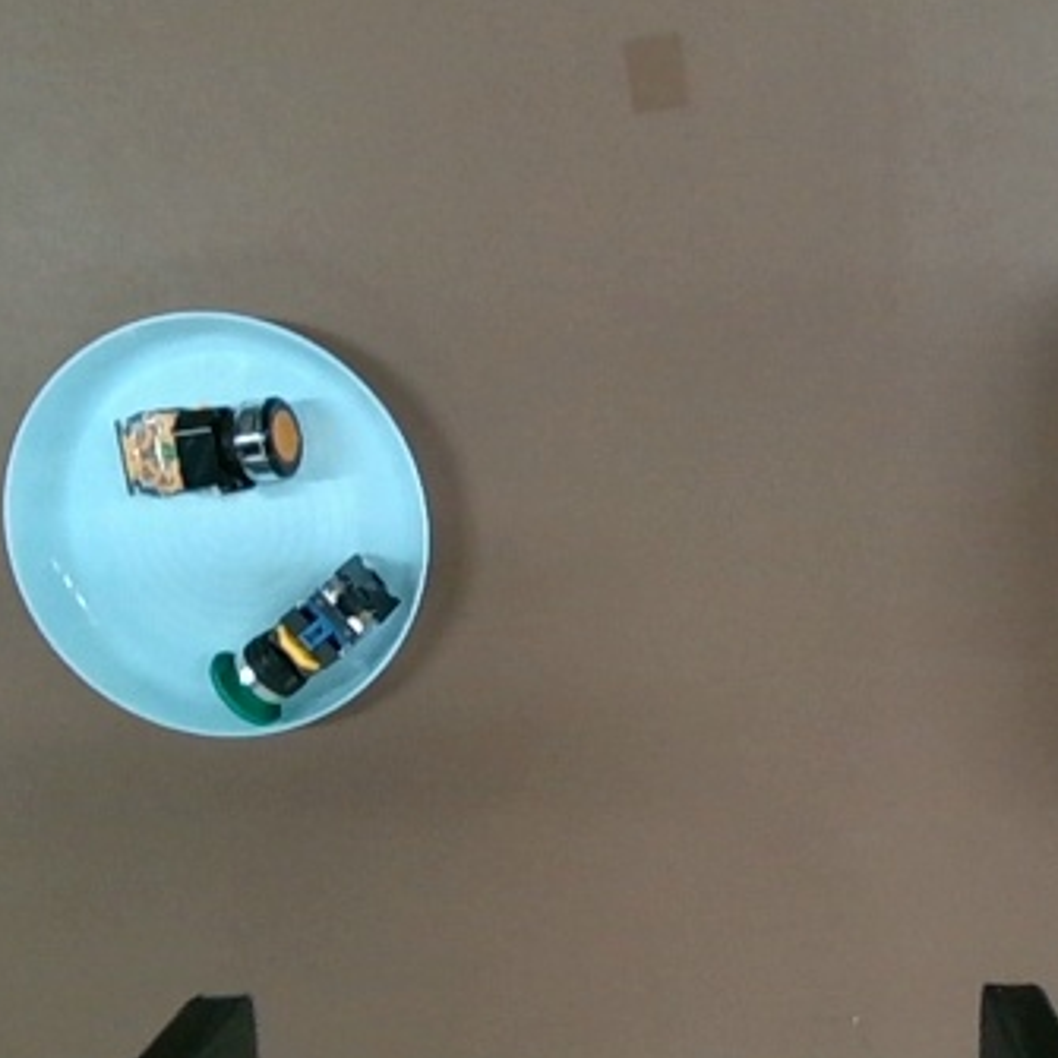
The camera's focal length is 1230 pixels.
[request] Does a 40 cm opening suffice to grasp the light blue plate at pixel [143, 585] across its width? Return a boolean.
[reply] True
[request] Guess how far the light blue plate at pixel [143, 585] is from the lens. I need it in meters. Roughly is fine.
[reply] Roughly 0.54 m
